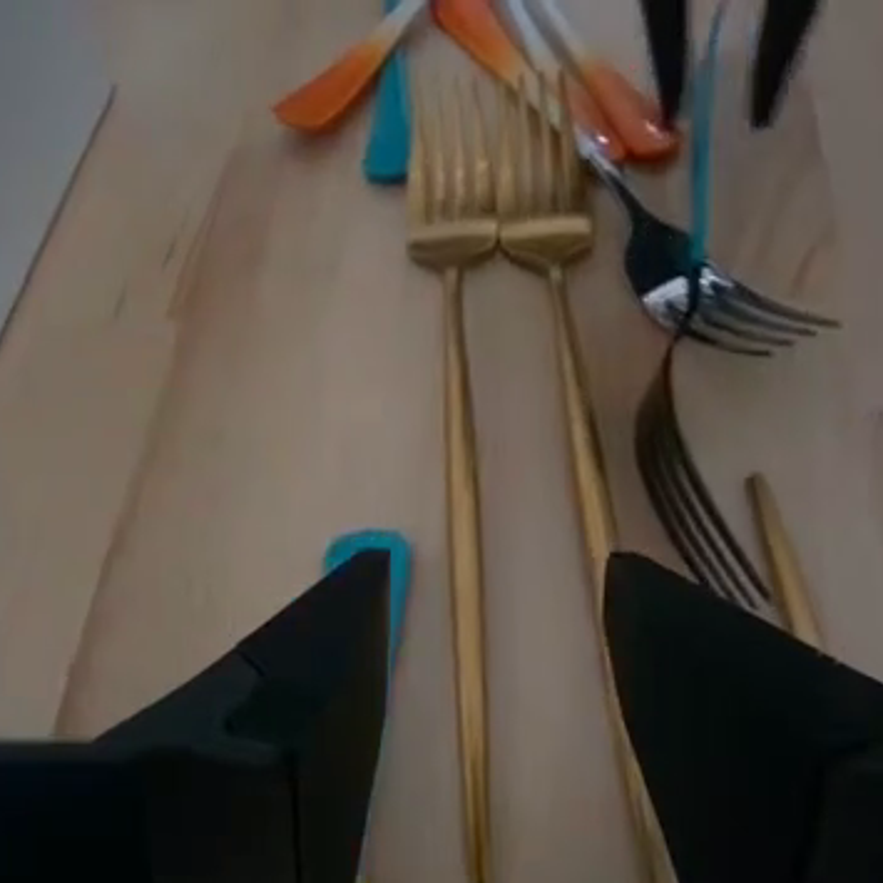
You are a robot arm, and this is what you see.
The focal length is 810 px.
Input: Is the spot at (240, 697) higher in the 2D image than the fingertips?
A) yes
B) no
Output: B
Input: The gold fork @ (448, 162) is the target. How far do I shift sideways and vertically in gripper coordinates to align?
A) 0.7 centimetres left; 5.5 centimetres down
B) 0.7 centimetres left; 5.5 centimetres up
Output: B
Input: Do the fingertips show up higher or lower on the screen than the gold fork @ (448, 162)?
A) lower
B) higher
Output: A
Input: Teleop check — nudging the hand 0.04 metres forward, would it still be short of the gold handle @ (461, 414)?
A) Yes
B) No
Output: A
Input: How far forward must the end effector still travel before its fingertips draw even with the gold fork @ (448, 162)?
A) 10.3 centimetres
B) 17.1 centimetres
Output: B
